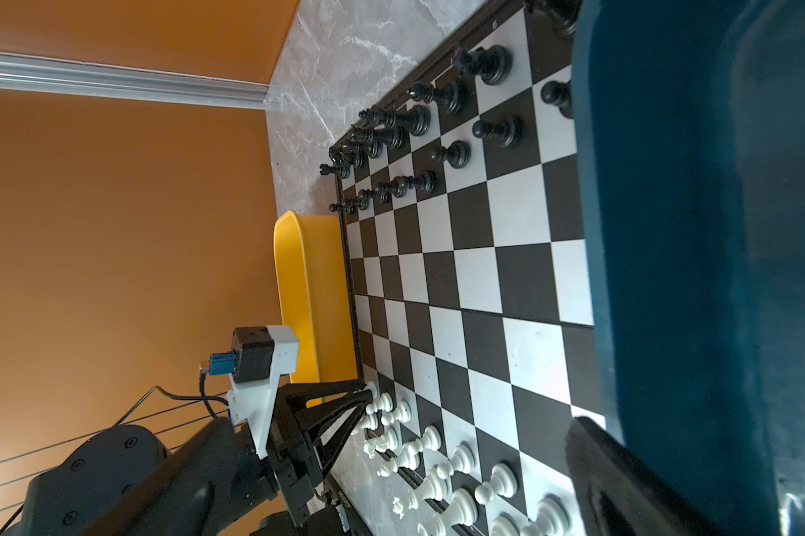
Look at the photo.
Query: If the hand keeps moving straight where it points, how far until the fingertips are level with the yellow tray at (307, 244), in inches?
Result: 10.7 in
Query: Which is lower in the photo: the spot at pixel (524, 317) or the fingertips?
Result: the fingertips
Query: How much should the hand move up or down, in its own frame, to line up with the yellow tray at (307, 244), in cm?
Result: 8.6 cm down
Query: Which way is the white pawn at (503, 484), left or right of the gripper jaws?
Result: right
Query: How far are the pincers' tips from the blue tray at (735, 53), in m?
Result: 0.155 m
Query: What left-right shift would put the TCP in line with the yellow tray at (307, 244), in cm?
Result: 9.7 cm to the left
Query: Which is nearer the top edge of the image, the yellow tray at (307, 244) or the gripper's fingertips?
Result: the yellow tray at (307, 244)
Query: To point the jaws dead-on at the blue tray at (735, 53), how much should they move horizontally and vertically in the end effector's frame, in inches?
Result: 4.4 in to the right / 3.5 in up
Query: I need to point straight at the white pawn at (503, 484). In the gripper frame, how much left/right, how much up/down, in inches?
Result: 2.4 in to the right / 4.6 in down
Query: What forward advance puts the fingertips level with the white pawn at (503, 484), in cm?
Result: 5.2 cm
